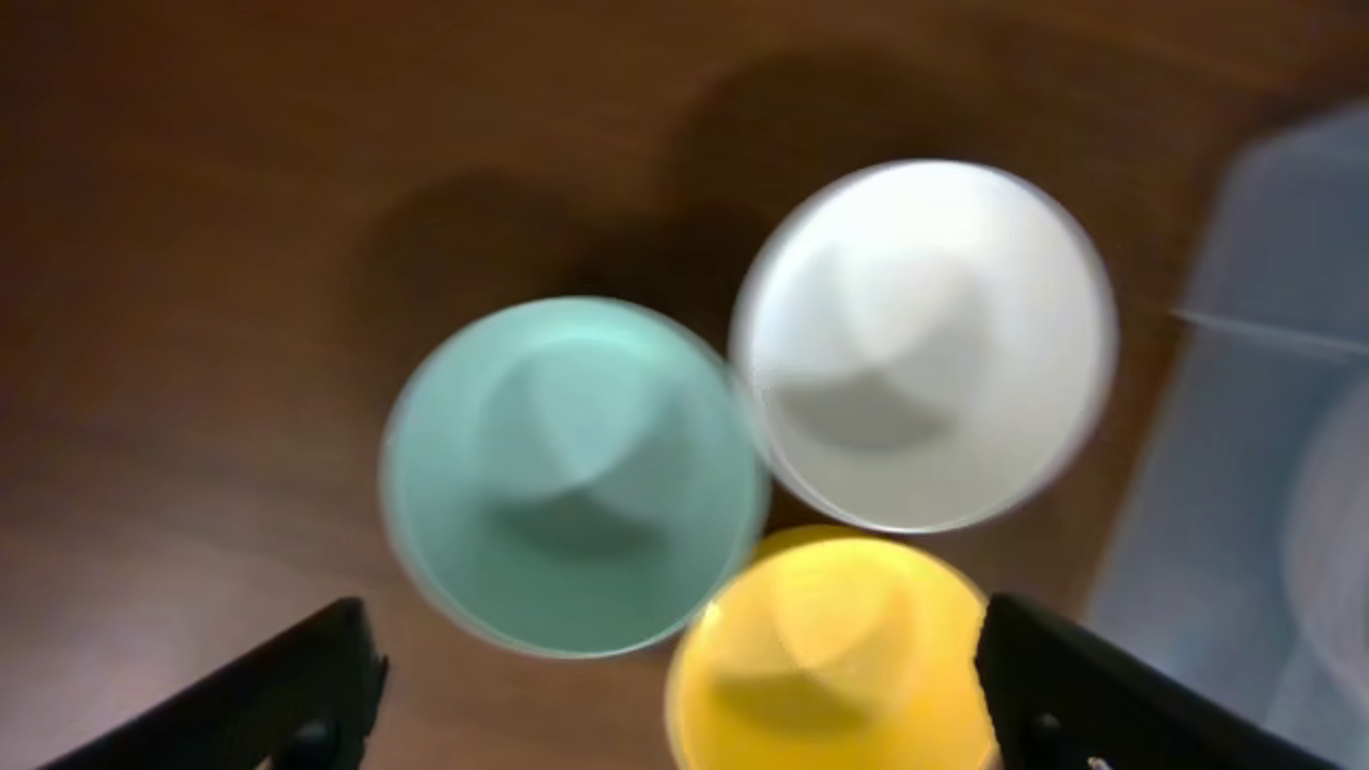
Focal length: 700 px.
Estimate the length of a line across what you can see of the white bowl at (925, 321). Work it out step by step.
Physical span ~ 12.2 cm
Opposite edges: (863, 172), (994, 514)
Span in the image = sqrt((994 - 863)**2 + (514 - 172)**2) = 366 px
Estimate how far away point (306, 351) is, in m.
0.260
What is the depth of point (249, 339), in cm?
25.8
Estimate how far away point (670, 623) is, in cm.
23.5
